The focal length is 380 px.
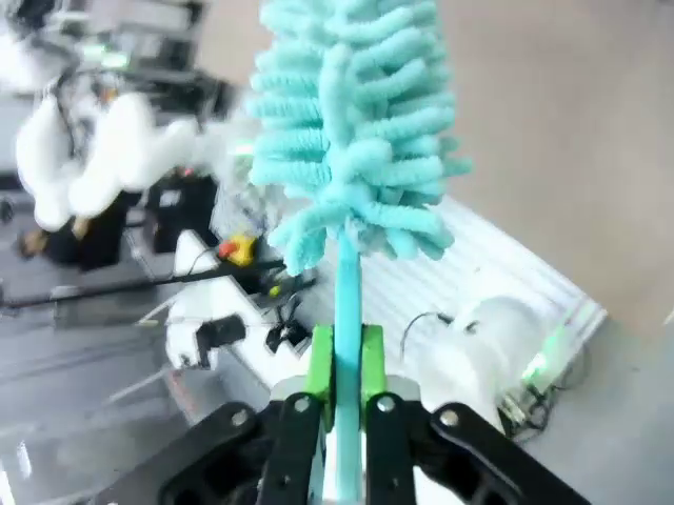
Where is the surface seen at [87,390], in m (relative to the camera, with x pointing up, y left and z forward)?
(-1.077, 2.054, 2.549)

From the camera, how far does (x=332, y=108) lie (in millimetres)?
111

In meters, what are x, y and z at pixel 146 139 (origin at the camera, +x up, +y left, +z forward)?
(0.270, 0.424, 0.749)

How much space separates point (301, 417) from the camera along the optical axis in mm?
98

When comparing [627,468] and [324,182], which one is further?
[627,468]

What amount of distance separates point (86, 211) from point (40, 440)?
228.0cm

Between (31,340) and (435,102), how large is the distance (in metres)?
3.94

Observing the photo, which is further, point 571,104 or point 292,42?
point 571,104

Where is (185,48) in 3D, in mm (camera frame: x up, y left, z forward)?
(1465, 1047, 2218)

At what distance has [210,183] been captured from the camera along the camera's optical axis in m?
2.25

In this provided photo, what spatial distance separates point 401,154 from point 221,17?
3.195ft

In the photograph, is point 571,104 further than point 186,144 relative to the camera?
No

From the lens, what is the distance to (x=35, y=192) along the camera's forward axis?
76.6 cm

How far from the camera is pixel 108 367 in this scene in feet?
9.51

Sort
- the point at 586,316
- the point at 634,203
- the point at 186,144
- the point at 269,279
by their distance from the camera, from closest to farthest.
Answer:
the point at 634,203 < the point at 586,316 < the point at 186,144 < the point at 269,279

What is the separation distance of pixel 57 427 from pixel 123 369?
91.2 cm

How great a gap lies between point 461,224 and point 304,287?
0.42 m

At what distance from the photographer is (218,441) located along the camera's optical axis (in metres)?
0.09

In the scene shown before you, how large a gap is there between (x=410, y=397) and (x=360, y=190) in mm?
66

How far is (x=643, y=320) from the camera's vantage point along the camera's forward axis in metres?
0.34

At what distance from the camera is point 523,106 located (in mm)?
414

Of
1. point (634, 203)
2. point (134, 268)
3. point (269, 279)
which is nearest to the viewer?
point (634, 203)

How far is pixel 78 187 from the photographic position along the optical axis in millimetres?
829
